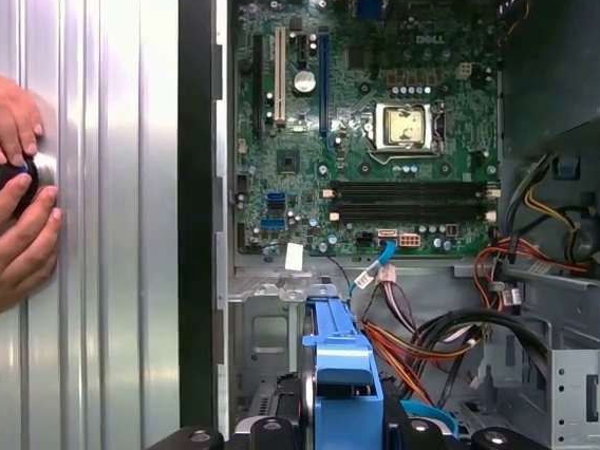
**Question:** For this image, determine the depth of the spot at pixel (361, 162).
**Answer:** Close to 390 millimeters.

**Question:** For this image, determine the depth of the green motherboard at (374, 135).
**Answer:** Close to 389 millimeters.

**Question:** For this image, determine the depth of the spot at pixel (255, 145).
**Answer:** Close to 394 millimeters.

**Question:** For this image, determine the depth of the spot at pixel (453, 330).
**Answer:** Close to 377 millimeters.

**Question:** For this image, determine the depth of the spot at pixel (189, 20).
**Answer:** Close to 239 millimeters.

